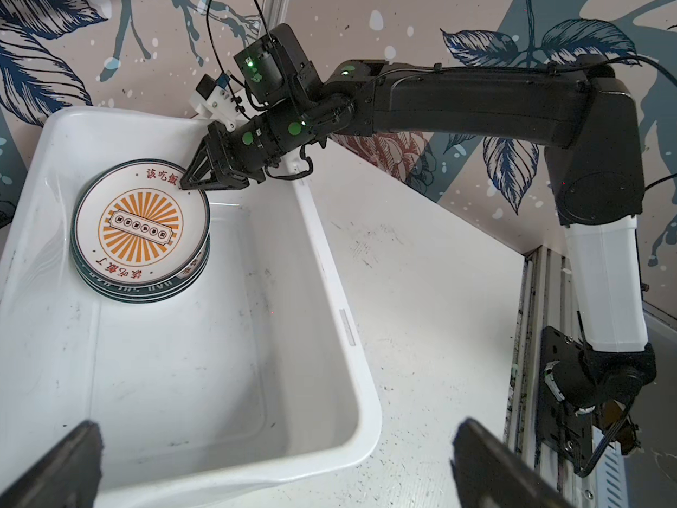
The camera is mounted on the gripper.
### Is it the spot at 444,484 or the spot at 655,146 that's closer to the camera?
The spot at 444,484.

### Does the spot at 340,35 sit beyond the 40 in mark from the camera? True or false?
False.

### I need to know: is the spot at 669,195 over 70 in from the camera? True or false?
False.

### Which is farther from the spot the photo was taken from, the spot at 505,237 or the spot at 396,341?
The spot at 505,237.

